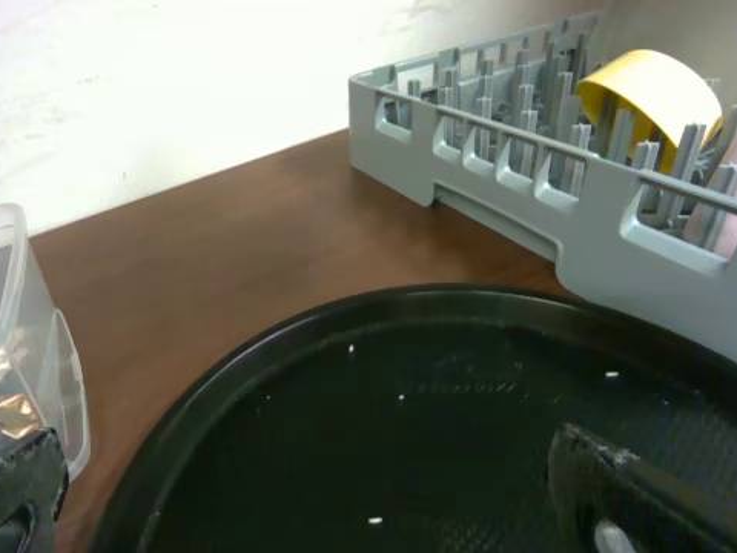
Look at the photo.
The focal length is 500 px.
gap fingertips the yellow bowl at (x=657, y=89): 0.445 meters
